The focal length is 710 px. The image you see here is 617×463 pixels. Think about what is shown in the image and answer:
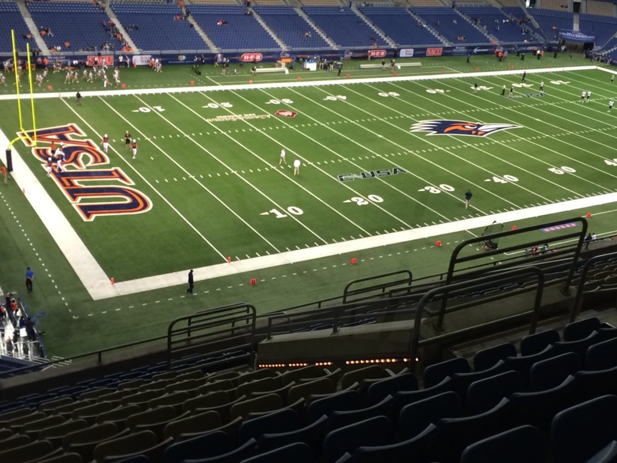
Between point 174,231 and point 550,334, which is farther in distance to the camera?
point 174,231

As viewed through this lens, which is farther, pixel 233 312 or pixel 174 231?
pixel 174 231

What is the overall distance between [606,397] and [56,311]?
695 inches

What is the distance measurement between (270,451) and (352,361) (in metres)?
5.25

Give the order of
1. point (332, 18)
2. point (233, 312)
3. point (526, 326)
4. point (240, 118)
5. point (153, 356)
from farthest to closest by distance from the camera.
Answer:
1. point (332, 18)
2. point (240, 118)
3. point (233, 312)
4. point (153, 356)
5. point (526, 326)

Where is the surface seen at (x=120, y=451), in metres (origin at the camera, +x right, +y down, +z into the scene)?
(-1.85, 2.17, 7.07)

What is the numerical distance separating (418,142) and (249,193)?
11309 millimetres

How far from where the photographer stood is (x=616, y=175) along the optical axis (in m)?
33.6

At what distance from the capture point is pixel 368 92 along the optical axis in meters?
45.1

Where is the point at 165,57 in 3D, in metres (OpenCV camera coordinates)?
(-9.40, -11.49, 47.82)

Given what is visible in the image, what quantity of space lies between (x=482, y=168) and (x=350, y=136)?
6.89m

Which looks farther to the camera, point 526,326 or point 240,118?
point 240,118

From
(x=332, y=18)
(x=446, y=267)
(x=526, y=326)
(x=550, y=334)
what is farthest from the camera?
(x=332, y=18)

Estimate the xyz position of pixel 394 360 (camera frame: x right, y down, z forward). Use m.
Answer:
(1.16, 1.74, 9.57)

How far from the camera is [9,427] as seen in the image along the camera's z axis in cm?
957

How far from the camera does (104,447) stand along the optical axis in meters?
6.99

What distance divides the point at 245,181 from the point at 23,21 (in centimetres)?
2527

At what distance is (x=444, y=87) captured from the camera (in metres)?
47.7

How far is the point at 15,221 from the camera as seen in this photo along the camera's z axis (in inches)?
984

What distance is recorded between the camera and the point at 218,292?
21421mm

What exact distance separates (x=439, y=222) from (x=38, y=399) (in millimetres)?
17816

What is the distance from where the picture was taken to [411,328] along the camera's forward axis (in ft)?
30.2

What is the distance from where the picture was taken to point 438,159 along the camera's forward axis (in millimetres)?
33814
